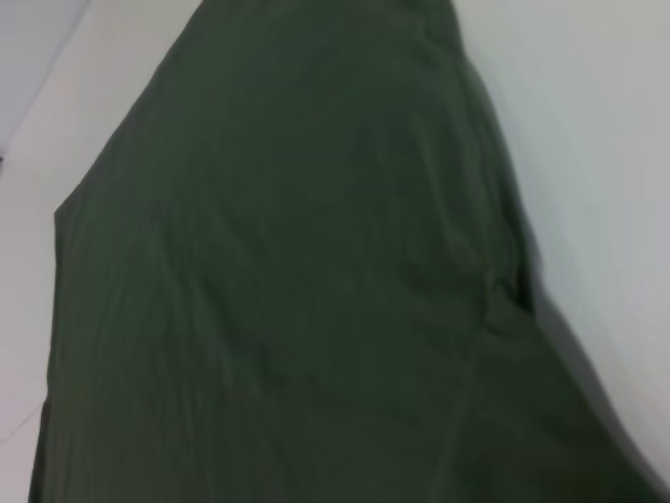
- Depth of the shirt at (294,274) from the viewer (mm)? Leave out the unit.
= 351
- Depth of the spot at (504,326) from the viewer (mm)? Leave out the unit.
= 220
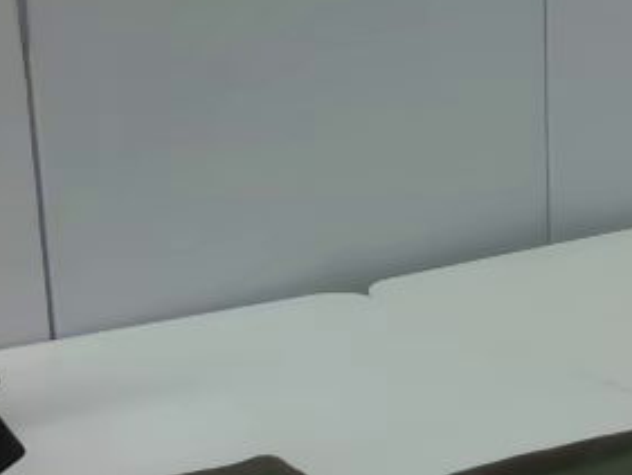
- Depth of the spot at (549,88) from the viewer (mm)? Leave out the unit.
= 979
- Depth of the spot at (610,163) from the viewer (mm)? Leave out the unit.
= 1020
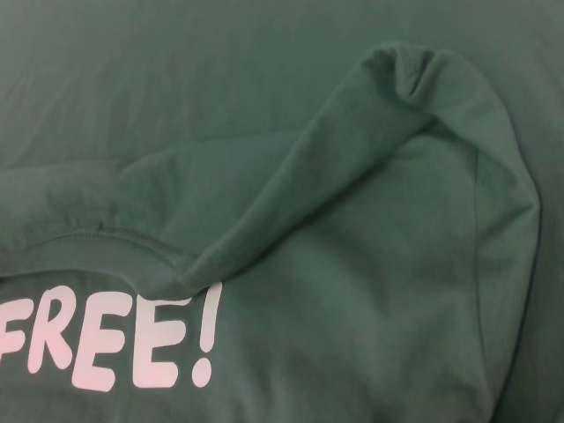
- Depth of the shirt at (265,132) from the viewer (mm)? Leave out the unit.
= 295
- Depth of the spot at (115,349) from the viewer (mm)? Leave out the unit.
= 290
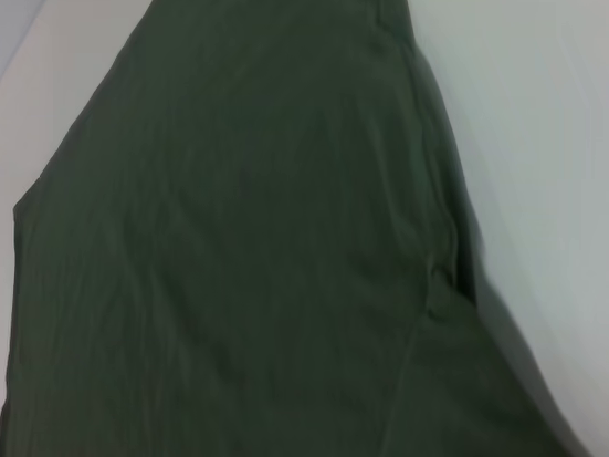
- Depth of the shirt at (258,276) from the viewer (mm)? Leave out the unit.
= 356
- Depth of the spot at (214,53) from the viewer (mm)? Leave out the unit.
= 478
